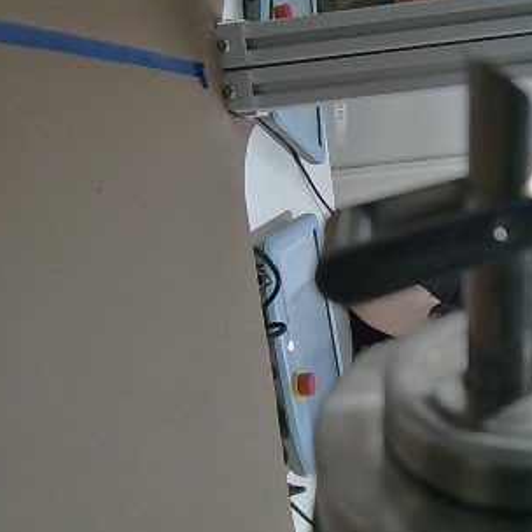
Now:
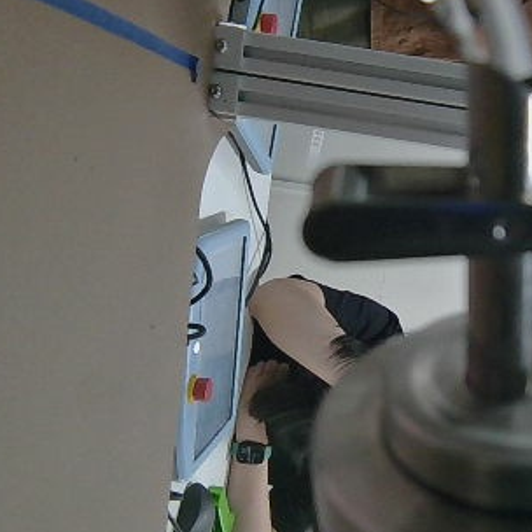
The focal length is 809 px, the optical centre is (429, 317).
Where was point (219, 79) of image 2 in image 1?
[230, 79]
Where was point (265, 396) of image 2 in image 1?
hidden
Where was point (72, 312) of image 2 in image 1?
[136, 336]
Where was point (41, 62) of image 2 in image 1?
[36, 104]
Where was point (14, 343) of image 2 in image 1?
[83, 376]
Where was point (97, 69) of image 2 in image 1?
[98, 98]
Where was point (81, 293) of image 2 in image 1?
[140, 316]
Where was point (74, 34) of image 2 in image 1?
[64, 69]
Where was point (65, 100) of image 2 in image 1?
[72, 135]
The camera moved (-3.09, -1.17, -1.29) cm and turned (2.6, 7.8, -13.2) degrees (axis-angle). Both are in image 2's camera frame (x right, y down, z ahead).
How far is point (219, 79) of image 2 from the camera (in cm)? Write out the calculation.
Match in image 1: (230, 79)
Lens distortion: small
With the camera's turn undone = (230, 79) rotated by (-2.6, -7.8, 13.2) degrees = (171, 57)
Shift in x = 171 - 219 = -48 px
Pixels from centre = 171 - 429 = -258 px
Depth = (focal length * move right - pixels from centre * move ahead) / shift = (809 * (-3.09) - (-258) * (-1.29)) / (-48) = (-2499.81 - 332.82) / (-48) = -2832.63 / (-48) = 59.0 cm
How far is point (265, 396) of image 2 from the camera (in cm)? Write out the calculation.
Match in image 1: hidden, so can't triangulate
Estimated depth: about 132.7 cm
